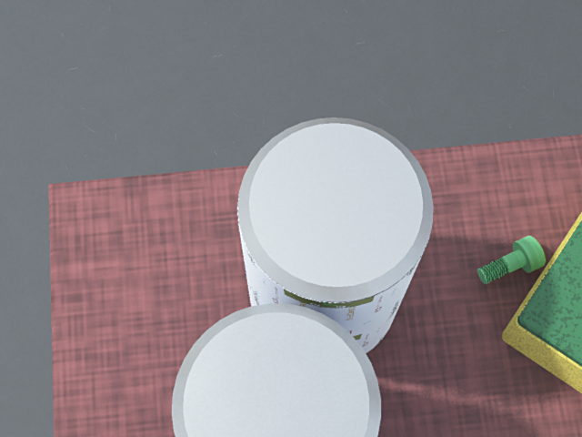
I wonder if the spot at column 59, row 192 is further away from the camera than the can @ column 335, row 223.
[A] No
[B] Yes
B
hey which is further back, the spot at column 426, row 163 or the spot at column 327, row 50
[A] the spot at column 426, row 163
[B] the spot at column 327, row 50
B
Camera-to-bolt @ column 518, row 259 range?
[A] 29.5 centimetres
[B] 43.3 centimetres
B
